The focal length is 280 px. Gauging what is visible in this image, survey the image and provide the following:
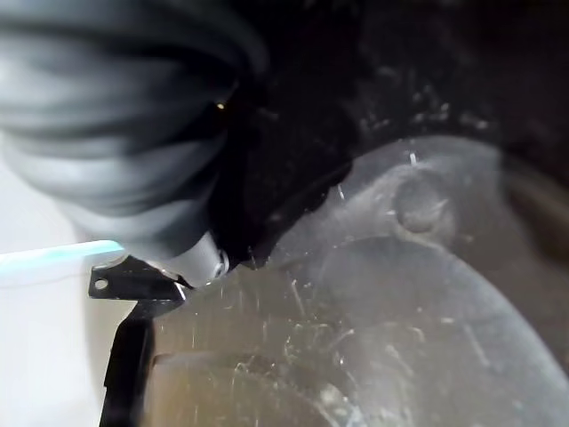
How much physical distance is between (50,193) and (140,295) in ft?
0.322

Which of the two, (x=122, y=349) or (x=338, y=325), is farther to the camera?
(x=122, y=349)

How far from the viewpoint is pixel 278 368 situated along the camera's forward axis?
12.1cm

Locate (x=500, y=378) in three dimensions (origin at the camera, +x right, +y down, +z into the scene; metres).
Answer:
(0.062, 0.041, 0.076)

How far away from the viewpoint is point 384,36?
0.085 meters

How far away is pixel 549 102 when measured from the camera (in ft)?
0.225

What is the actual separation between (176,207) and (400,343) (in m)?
0.088

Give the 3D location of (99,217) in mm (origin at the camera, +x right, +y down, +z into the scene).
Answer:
(-56, -3, 92)

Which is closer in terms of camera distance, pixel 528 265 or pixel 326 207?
pixel 528 265

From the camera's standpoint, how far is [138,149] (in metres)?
0.076

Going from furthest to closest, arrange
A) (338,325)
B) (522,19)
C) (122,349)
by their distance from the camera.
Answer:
1. (122,349)
2. (338,325)
3. (522,19)

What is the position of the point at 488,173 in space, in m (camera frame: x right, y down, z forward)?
(0.065, -0.016, 0.084)

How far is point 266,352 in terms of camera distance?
0.127 meters

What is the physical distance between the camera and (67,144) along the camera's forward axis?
0.070 metres

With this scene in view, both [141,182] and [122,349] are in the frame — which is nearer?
[141,182]

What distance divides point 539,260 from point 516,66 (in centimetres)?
5.1

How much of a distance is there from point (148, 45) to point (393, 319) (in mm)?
105

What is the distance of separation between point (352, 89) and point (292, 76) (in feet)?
0.071

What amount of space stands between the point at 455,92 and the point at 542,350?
0.074 meters

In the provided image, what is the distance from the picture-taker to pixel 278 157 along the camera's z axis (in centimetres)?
11.6

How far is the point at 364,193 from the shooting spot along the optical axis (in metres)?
0.106

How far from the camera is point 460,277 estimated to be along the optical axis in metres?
0.088

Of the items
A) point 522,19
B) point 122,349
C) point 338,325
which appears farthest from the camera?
point 122,349
